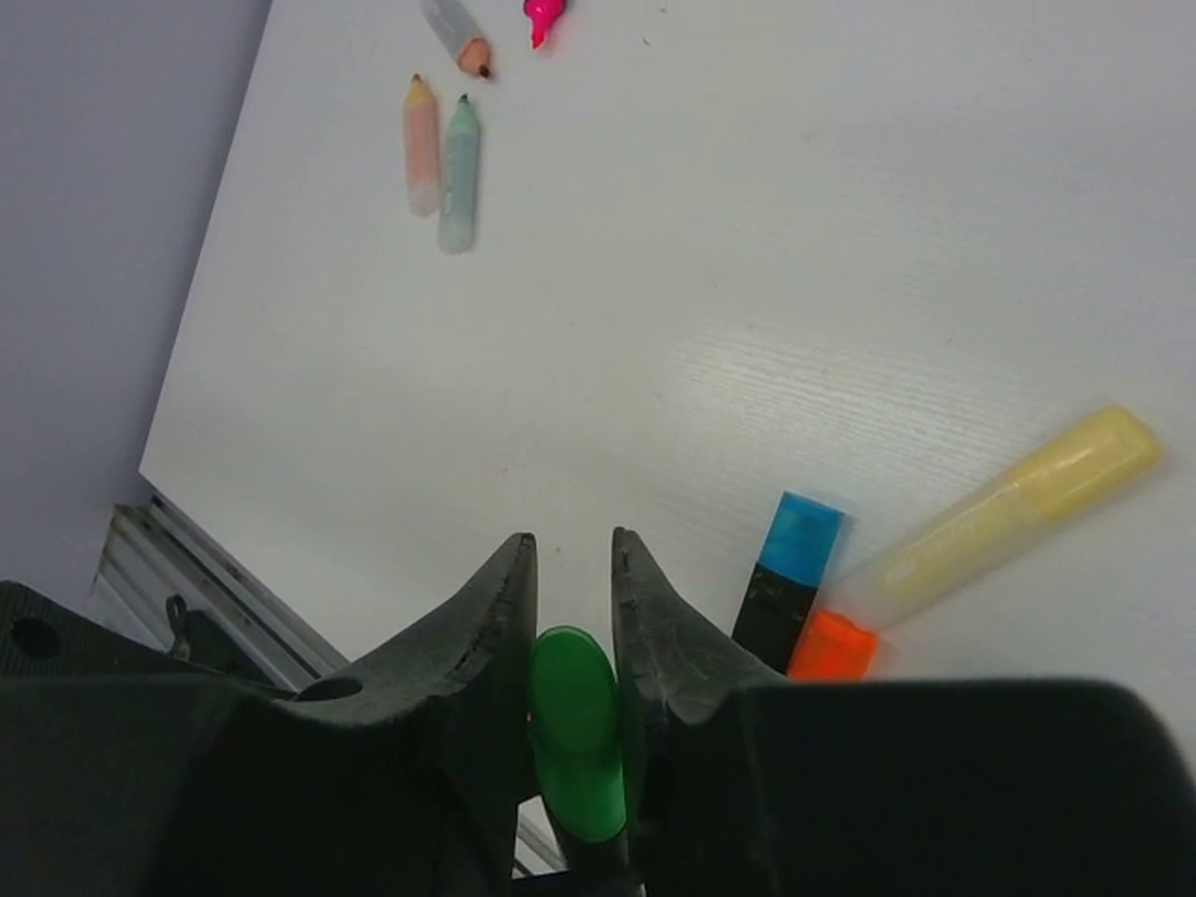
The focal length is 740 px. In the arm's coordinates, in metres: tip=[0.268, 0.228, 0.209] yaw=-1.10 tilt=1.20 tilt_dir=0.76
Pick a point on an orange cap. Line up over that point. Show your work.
Orange cap: pixel (834, 647)
Where the gripper would land: (861, 582)
Gap right in the image ≈ -0.010 m
Gap up in the image ≈ -0.024 m
Image right, in the arm's axes = (cos(yaw), sin(yaw)) = (cos(-1.10), sin(-1.10)) = (0.454, -0.891)
Image up, in the arm's axes = (-sin(yaw), cos(yaw)) = (0.891, 0.454)
Move = gap right · image right + gap up · image up = -0.010 · (0.454, -0.891) + (-0.024) · (0.891, 0.454) = (-0.026, -0.002) m
New position = tip + move = (0.268, 0.228) + (-0.026, -0.002) = (0.242, 0.226) m
Length of the move = √((-0.026)² + (-0.002)²) = 0.026 m
Already lined up (within 0.02 m)? 0.026 ≥ 0.02, so no
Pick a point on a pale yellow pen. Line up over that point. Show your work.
Pale yellow pen: pixel (1019, 514)
Where the gripper would land: (861, 582)
Gap right in the image ≈ 0.059 m
Gap up in the image ≈ 0.019 m
Image right, in the arm's axes = (cos(yaw), sin(yaw)) = (cos(-1.10), sin(-1.10)) = (0.454, -0.891)
Image up, in the arm's axes = (-sin(yaw), cos(yaw)) = (0.891, 0.454)
Move = gap right · image right + gap up · image up = 0.059 · (0.454, -0.891) + 0.019 · (0.891, 0.454) = (0.044, -0.044) m
New position = tip + move = (0.268, 0.228) + (0.044, -0.044) = (0.312, 0.184) m
Length of the move = √(0.044² + (-0.044)²) = 0.062 m
Already lined up (within 0.02 m)? 0.062 ≥ 0.02, so no
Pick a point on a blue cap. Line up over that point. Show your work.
Blue cap: pixel (804, 533)
Where the gripper would land: (861, 582)
Gap right in the image ≈ -0.018 m
Gap up in the image ≈ 0.020 m
Image right, in the arm's axes = (cos(yaw), sin(yaw)) = (cos(-1.10), sin(-1.10)) = (0.454, -0.891)
Image up, in the arm's axes = (-sin(yaw), cos(yaw)) = (0.891, 0.454)
Move = gap right · image right + gap up · image up = -0.018 · (0.454, -0.891) + 0.020 · (0.891, 0.454) = (0.010, 0.025) m
New position = tip + move = (0.268, 0.228) + (0.010, 0.025) = (0.278, 0.253) m
Length of the move = √(0.010² + 0.025²) = 0.027 m
Already lined up (within 0.02 m)? 0.027 ≥ 0.02, so no
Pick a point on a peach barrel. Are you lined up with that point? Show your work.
Peach barrel: pixel (423, 144)
Where the gripper would land: (861, 582)
Gap right in the image ≈ -0.248 m
Gap up in the image ≈ 0.291 m
Image right, in the arm's axes = (cos(yaw), sin(yaw)) = (cos(-1.10), sin(-1.10)) = (0.454, -0.891)
Image up, in the arm's axes = (-sin(yaw), cos(yaw)) = (0.891, 0.454)
Move = gap right · image right + gap up · image up = -0.248 · (0.454, -0.891) + 0.291 · (0.891, 0.454) = (0.147, 0.353) m
New position = tip + move = (0.268, 0.228) + (0.147, 0.353) = (0.415, 0.581) m
Length of the move = √(0.147² + 0.353²) = 0.382 m
Lined up (within 0.02 m)? 0.382 ≥ 0.02, so no
